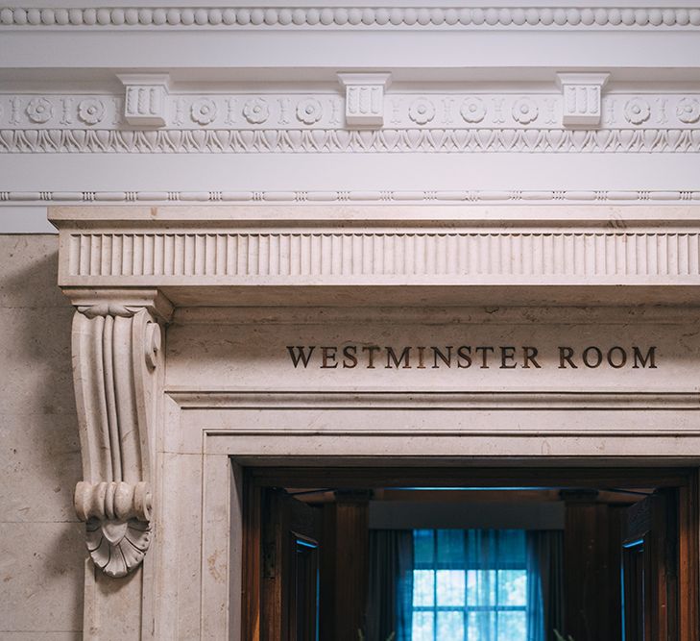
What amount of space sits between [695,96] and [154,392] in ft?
8.20

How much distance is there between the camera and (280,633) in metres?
5.21

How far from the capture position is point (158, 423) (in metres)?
4.56

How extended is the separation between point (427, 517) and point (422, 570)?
0.97 m

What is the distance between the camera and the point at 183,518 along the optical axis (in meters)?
4.61

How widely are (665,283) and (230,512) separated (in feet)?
6.31

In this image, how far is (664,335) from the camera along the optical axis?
463 cm

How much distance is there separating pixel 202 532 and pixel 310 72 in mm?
1907

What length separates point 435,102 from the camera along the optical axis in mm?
4793

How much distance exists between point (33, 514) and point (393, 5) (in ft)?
8.21

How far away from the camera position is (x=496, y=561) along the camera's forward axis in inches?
501

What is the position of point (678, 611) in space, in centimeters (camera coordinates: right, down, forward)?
(137, 121, 486)

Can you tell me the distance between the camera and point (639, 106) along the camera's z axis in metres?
4.77

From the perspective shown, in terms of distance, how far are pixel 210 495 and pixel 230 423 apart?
11.7 inches

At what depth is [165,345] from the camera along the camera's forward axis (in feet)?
15.4

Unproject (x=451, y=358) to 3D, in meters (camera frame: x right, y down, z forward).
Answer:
(0.41, 0.15, 4.65)

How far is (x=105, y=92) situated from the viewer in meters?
4.87

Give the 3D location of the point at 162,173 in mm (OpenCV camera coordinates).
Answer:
(-769, -604, 4789)
